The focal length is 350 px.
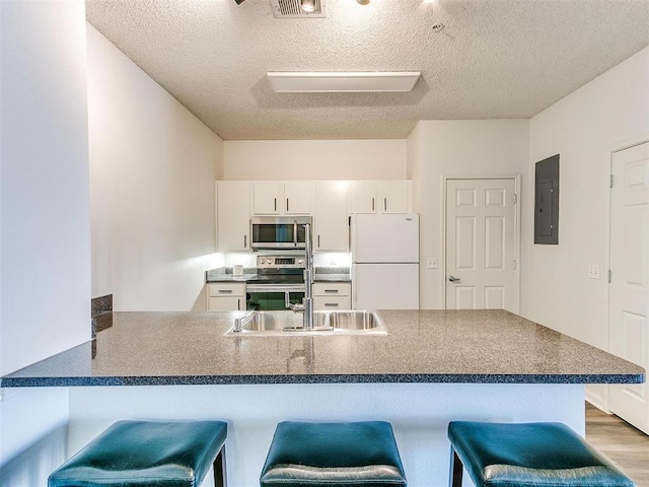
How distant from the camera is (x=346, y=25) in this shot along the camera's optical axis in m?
2.01

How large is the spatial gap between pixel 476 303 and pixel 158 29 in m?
3.61

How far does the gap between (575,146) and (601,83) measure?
50 cm

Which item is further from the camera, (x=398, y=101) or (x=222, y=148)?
(x=222, y=148)

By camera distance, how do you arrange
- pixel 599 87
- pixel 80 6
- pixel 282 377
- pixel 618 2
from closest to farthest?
pixel 282 377, pixel 80 6, pixel 618 2, pixel 599 87

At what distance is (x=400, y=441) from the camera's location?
53.8 inches

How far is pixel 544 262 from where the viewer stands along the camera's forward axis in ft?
11.1

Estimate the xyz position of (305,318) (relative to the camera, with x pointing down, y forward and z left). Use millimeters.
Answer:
(367, 1708, 92)

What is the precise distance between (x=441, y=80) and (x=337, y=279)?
2.30 m

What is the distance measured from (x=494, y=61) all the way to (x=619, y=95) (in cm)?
95

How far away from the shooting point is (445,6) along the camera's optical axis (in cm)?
185

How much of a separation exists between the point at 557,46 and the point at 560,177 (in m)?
1.32

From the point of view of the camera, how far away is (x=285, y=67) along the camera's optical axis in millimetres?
2502

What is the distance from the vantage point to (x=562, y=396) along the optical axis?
52.6 inches

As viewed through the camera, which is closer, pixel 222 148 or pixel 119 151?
pixel 119 151

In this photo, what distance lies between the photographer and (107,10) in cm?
188

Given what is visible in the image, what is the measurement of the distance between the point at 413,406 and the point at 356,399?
0.22 meters

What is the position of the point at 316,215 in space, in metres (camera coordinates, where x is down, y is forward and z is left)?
(-0.33, 4.12, 0.09)

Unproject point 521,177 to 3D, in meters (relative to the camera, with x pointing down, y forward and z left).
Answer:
(-0.70, 3.65, -2.08)

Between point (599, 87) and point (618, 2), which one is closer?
point (618, 2)

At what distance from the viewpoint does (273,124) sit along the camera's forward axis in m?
3.79

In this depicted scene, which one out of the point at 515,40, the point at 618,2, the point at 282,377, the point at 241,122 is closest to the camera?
the point at 282,377

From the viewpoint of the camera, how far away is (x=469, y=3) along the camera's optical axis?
183 centimetres
